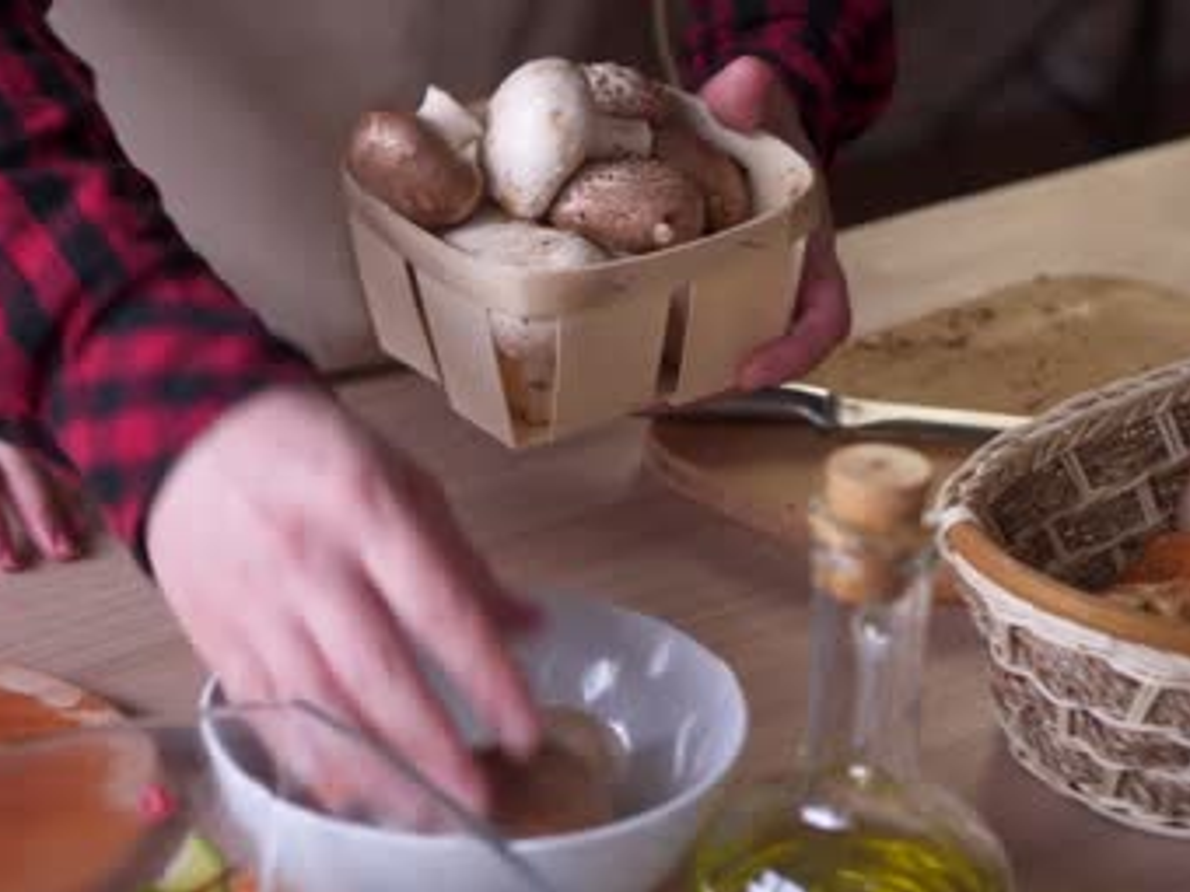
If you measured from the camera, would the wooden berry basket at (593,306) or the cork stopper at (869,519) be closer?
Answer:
the cork stopper
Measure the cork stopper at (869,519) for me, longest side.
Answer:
4.7 cm
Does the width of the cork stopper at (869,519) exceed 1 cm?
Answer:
yes
